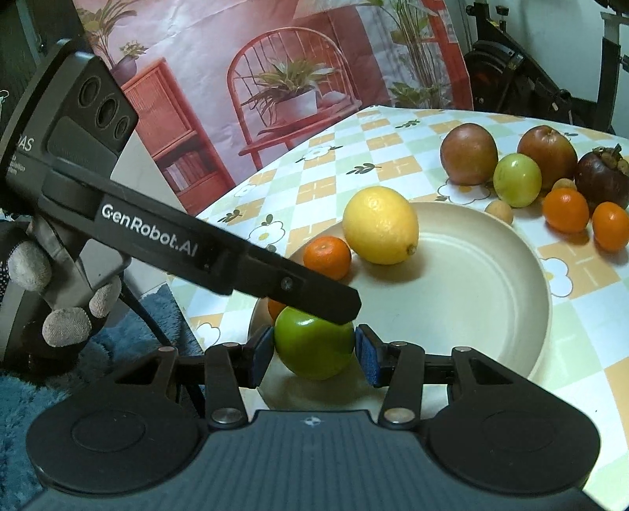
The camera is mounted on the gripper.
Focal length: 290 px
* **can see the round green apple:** true
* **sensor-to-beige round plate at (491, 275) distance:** 17 cm
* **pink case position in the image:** no pink case in view
